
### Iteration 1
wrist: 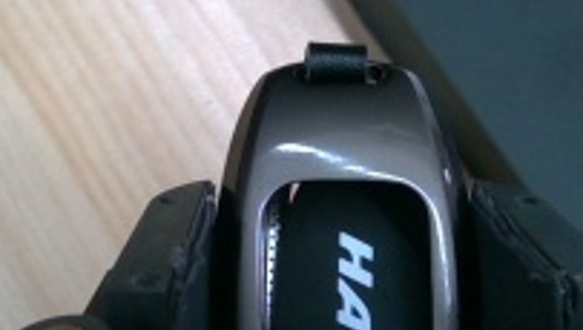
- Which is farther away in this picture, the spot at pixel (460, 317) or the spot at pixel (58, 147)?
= spot at pixel (58, 147)
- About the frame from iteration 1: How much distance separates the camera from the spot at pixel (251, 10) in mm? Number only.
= 217
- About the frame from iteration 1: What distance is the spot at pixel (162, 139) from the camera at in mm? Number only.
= 205

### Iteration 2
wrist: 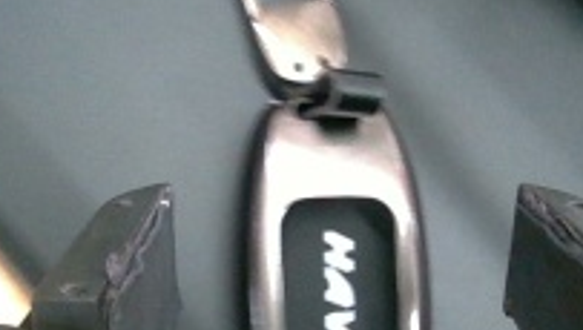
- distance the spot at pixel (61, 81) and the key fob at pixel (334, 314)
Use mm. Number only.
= 85
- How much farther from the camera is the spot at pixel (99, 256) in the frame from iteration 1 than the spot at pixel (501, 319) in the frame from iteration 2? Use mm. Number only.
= 45
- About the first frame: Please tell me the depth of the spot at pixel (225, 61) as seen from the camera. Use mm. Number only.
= 212
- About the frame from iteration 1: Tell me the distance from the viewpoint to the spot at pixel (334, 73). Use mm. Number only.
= 103
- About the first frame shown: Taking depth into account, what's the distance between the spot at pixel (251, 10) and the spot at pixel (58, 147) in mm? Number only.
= 79
